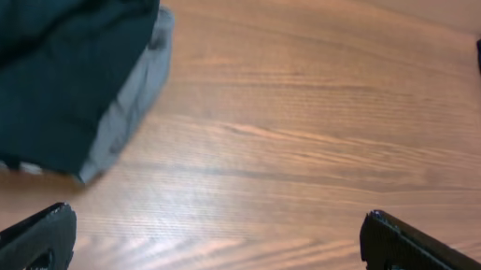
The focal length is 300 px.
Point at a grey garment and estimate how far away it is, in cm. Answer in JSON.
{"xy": [131, 106], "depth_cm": 32.4}
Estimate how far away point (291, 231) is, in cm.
41.3
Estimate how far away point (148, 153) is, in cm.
39.9
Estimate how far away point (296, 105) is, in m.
0.52
